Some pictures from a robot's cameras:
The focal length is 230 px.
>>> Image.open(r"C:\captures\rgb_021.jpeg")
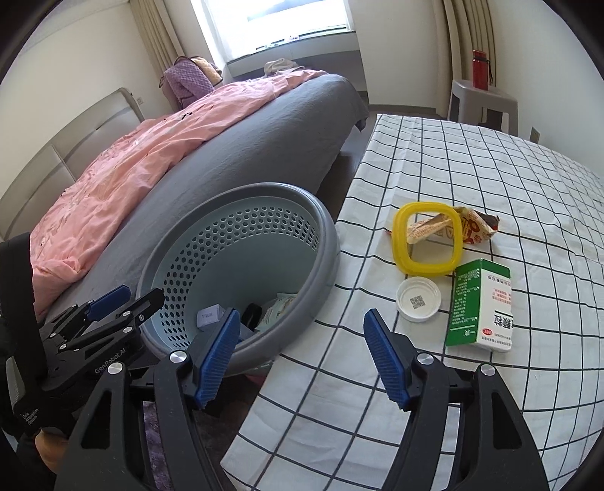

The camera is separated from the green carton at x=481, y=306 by 134 millimeters.
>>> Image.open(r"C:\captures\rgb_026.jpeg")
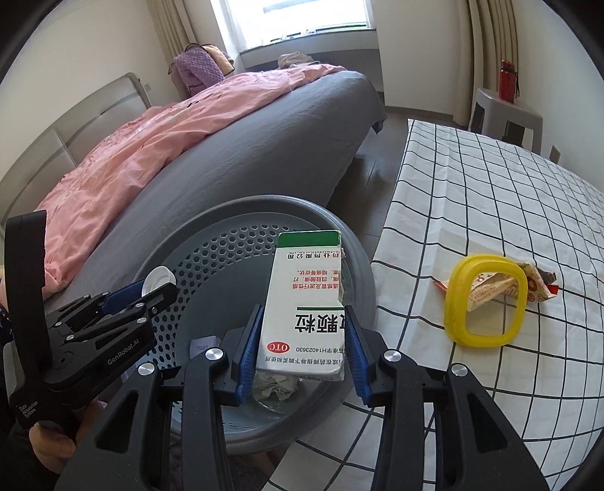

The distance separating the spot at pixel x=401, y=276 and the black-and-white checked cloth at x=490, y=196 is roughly 192 millimeters.
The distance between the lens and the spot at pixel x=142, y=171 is 333 millimeters.
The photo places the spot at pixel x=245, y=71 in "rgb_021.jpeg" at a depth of 1860 millimeters.
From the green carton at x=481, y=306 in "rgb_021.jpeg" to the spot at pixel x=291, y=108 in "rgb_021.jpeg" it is 669 millimeters.
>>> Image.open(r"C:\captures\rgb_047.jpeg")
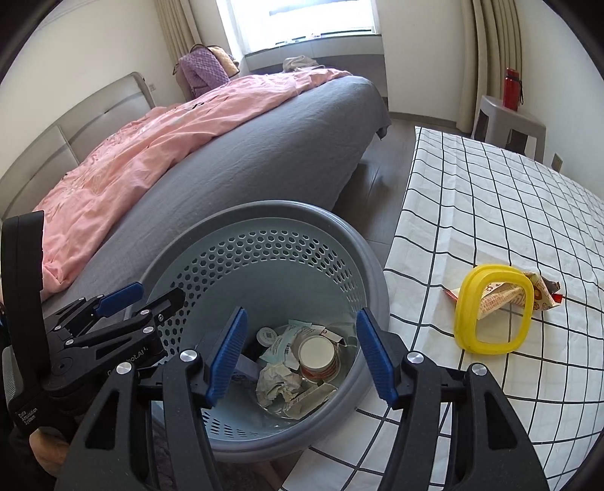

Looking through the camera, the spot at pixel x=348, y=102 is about 627 millimeters away.
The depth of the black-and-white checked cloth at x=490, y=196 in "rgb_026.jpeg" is 223 millimeters.
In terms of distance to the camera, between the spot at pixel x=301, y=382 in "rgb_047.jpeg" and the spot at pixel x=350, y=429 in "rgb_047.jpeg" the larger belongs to the spot at pixel x=301, y=382 in "rgb_047.jpeg".
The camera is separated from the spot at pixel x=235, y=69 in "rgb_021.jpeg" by 1864 millimeters.
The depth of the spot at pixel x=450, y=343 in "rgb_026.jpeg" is 140 millimeters.
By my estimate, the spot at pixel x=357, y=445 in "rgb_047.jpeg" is 109 millimeters from the camera.
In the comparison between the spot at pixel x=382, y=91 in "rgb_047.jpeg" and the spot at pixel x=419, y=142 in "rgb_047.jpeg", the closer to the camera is the spot at pixel x=419, y=142 in "rgb_047.jpeg".
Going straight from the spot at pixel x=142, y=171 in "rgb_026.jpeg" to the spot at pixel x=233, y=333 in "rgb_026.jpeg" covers 402 millimeters.
